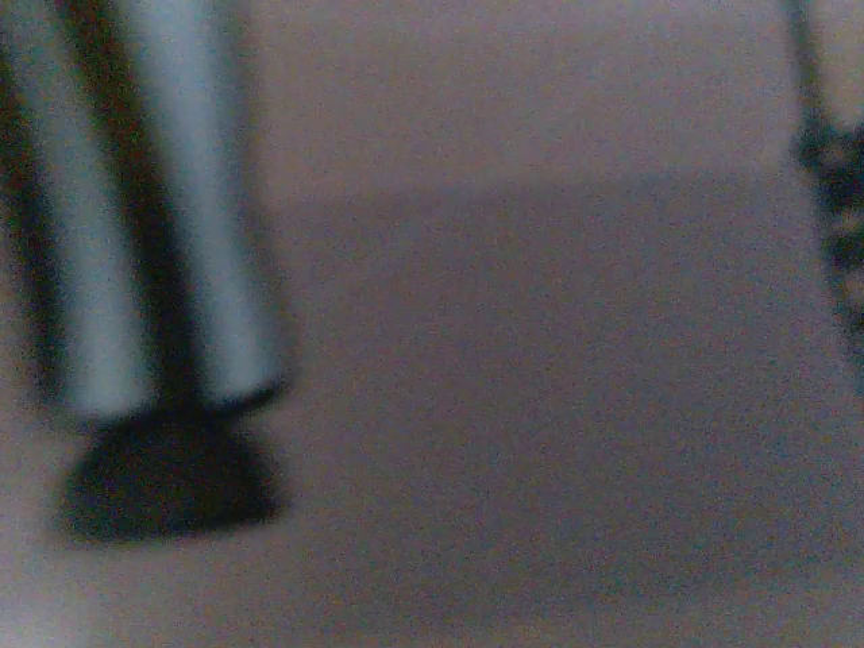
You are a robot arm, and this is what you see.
To aim directly at the silvery double bar @ 150,203, the end effector must shift, in its own camera frame, up.
Relative to the camera, the silvery double bar @ 150,203 sits at a depth of 3.9 in.
